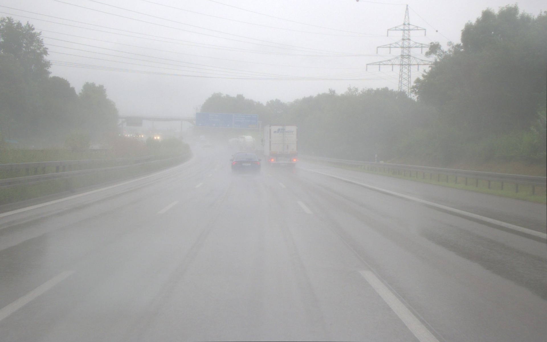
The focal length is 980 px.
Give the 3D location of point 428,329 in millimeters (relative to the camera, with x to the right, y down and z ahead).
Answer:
(1357, 1399, 8468)

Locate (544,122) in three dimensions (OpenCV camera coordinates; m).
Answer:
(13.17, -2.14, 47.14)

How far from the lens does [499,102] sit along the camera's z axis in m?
64.7

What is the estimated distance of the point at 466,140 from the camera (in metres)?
65.3

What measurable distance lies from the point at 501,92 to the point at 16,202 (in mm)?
43993

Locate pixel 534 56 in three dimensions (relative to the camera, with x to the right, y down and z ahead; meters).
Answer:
(15.24, -6.40, 56.55)

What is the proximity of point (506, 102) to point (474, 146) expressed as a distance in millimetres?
3608

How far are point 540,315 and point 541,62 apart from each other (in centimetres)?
4924

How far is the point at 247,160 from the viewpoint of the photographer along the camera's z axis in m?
57.2

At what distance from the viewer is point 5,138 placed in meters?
36.1

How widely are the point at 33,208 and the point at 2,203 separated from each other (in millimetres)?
1198

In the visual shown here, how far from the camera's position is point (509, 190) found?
3501 cm

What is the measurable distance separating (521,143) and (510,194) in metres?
19.2

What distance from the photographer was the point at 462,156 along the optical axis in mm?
65301

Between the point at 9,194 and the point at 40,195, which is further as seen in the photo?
the point at 40,195

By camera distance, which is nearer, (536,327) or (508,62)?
(536,327)

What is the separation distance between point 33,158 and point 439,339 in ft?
95.9

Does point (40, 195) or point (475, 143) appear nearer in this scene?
point (40, 195)

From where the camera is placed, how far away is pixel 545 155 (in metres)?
44.0

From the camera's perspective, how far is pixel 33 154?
35633 millimetres

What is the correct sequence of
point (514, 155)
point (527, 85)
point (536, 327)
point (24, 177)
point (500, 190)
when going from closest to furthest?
point (536, 327) → point (24, 177) → point (500, 190) → point (514, 155) → point (527, 85)

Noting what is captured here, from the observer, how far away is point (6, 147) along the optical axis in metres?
35.4

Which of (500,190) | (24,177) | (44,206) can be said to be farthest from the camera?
(500,190)
